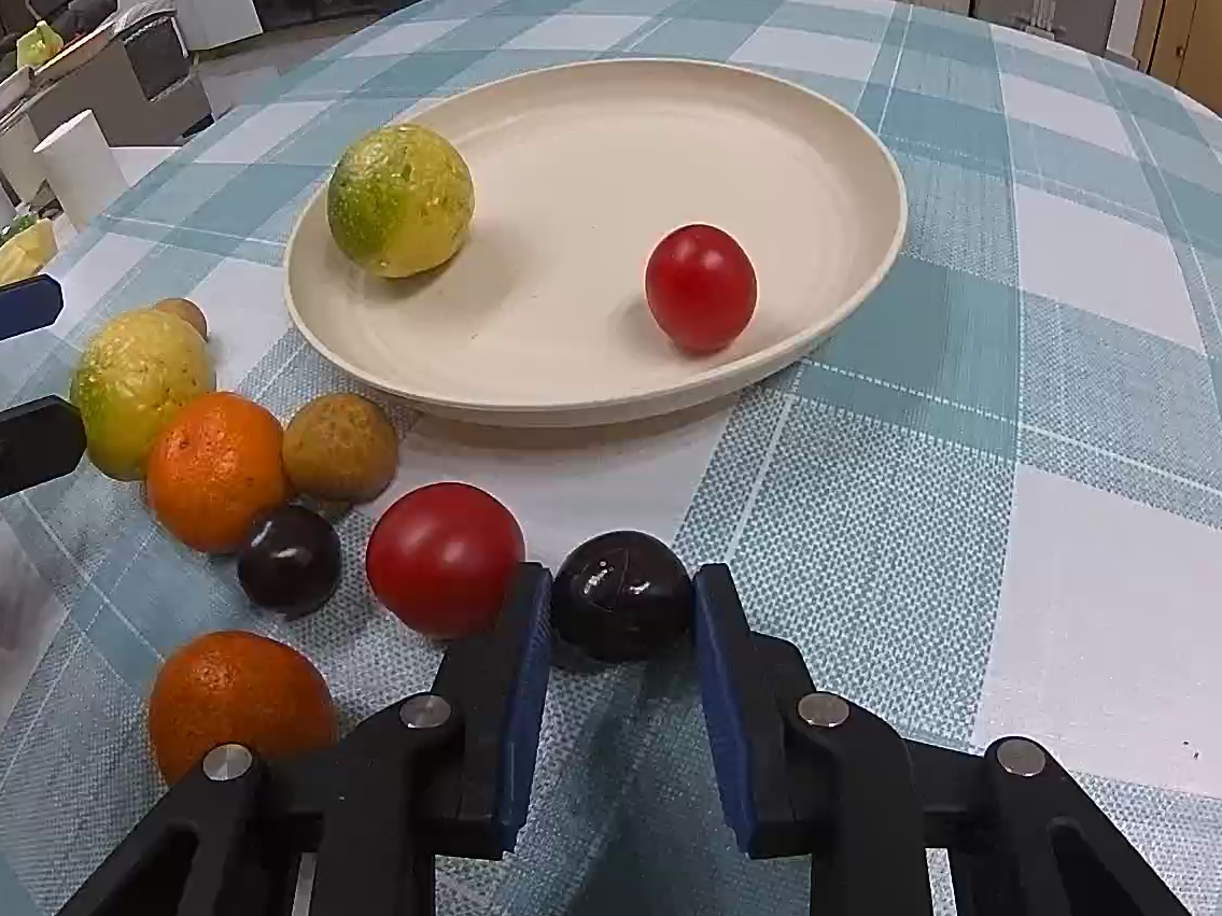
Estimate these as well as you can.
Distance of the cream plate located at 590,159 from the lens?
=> Close to 10.0 in.
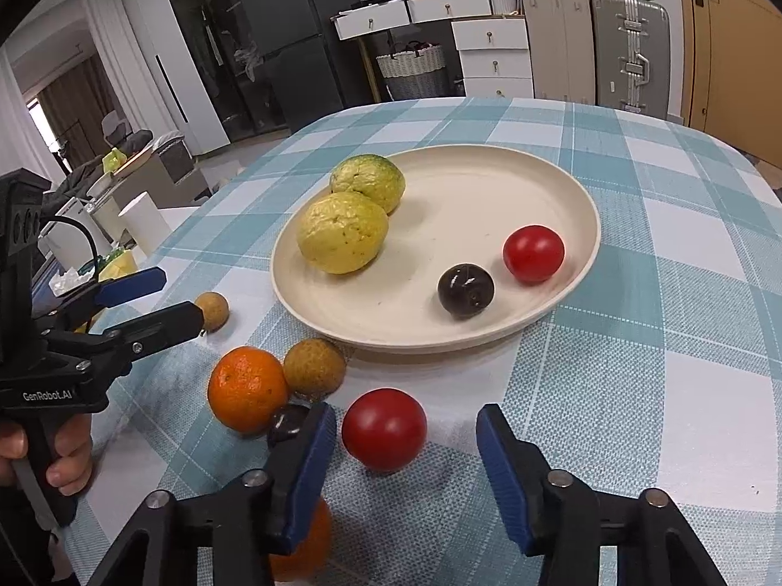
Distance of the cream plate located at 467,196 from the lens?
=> Close to 9.5 in.
